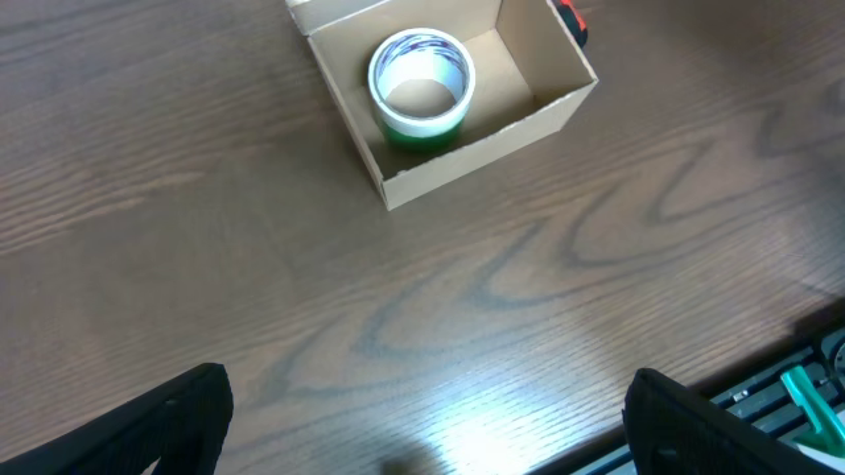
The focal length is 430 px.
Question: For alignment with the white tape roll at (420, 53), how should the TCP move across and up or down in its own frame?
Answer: 0.2 in to the left / 2.0 in up

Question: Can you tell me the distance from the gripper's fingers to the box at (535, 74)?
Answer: roughly 15.2 in

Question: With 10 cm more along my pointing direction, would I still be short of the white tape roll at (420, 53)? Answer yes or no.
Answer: yes

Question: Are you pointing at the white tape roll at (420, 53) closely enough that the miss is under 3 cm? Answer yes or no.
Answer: no

